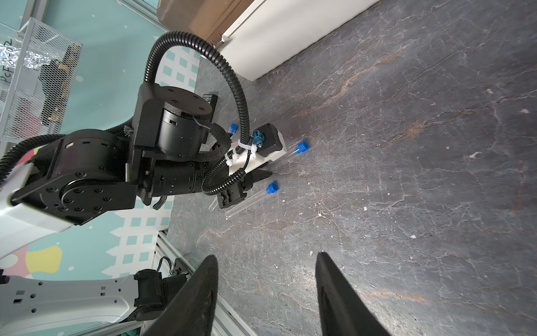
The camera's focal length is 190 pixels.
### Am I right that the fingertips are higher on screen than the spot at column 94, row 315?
yes

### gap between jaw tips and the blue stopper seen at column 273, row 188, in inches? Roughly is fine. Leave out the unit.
10

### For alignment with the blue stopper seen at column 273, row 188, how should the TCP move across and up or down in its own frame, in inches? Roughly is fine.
1 right / 4 down

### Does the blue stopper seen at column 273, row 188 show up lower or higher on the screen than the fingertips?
higher

